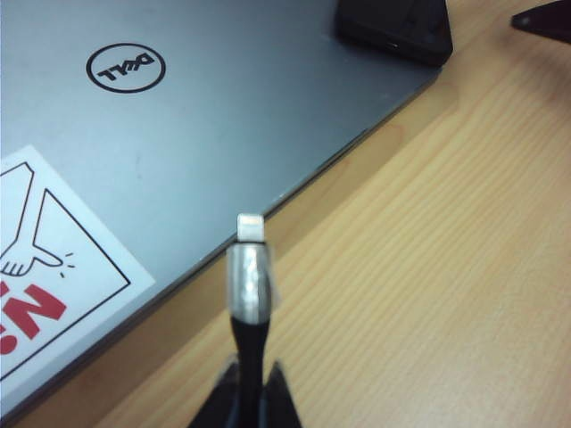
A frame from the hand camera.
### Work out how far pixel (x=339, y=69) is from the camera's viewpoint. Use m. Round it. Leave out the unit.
0.25

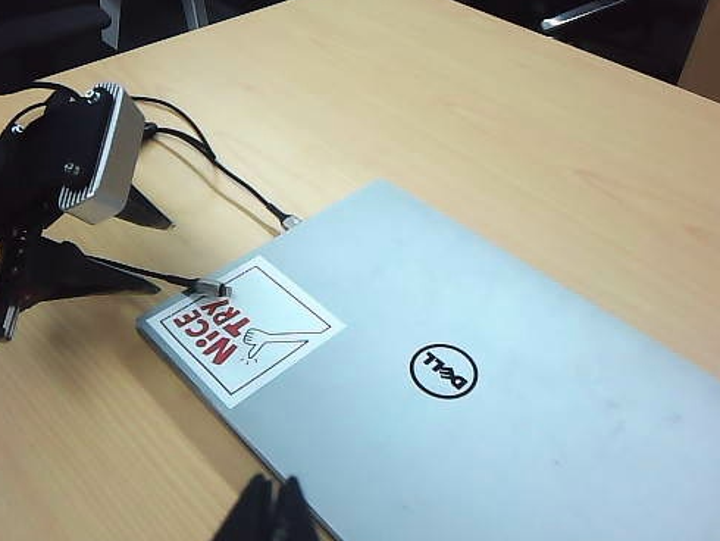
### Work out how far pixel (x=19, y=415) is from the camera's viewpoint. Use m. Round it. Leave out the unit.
0.39

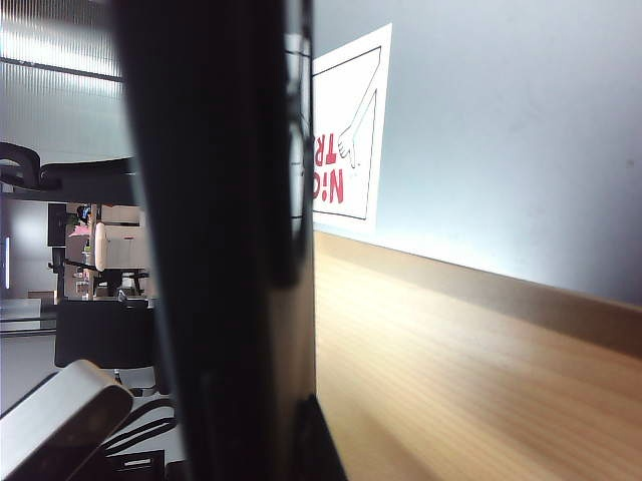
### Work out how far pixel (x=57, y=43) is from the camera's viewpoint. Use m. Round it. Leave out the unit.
3.74

